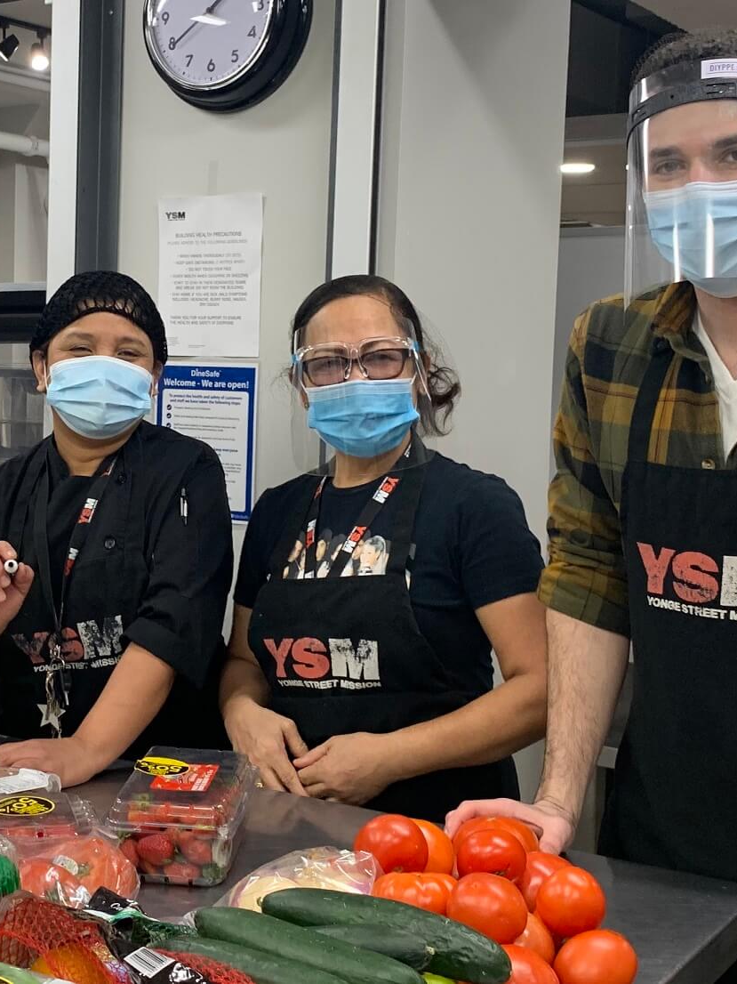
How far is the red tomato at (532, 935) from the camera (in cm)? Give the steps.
Opposite edges: (516, 938), (554, 959)
Actual span ≈ 4.2 cm
Span in pixels = √((554 - 516)² + (959 - 938)²) = 43 px
Focal length ≈ 1260 px
Distance = focal length × actual span / span in pixels = 1260 × 4.2 / 43 = 123.1 cm
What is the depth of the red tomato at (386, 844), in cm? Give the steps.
Opposite edges: (353, 844), (427, 844)
Actual span ≈ 8.0 cm
Span in pixels = 427 - 353 = 74 px
Distance = focal length × actual span / span in pixels = 1260 × 8.0 / 74 = 136.2 cm
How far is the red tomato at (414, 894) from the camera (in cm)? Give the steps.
Opposite edges: (377, 878), (450, 897)
Actual span ≈ 7.3 cm
Span in pixels = √((450 - 377)² + (897 - 878)²) = 75 px
Distance = focal length × actual span / span in pixels = 1260 × 7.3 / 75 = 122.6 cm
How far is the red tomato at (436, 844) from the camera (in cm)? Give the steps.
Opposite edges: (430, 822), (440, 873)
Actual span ≈ 5.7 cm
Span in pixels = √((440 - 430)² + (873 - 822)²) = 52 px
Distance = focal length × actual span / span in pixels = 1260 × 5.7 / 52 = 138.1 cm
